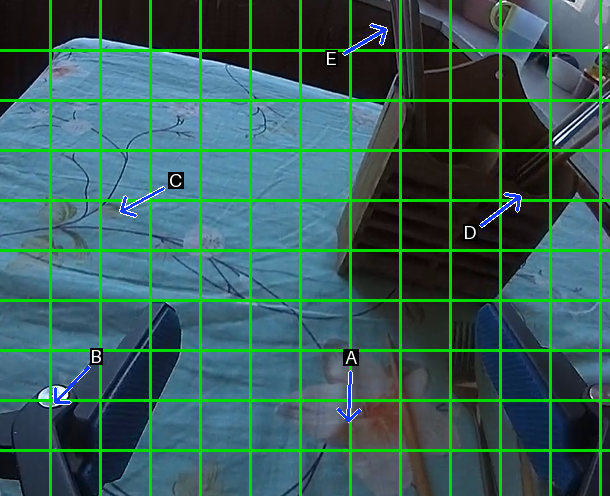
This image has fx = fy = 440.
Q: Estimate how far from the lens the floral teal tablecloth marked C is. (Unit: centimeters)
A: 31.1 cm.
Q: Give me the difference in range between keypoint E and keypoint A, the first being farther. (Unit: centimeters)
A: 97.2 cm.
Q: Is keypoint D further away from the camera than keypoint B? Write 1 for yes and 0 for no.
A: 1
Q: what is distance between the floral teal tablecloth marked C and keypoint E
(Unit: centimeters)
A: 117.9 cm.
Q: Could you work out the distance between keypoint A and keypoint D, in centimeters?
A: 19.0 cm.
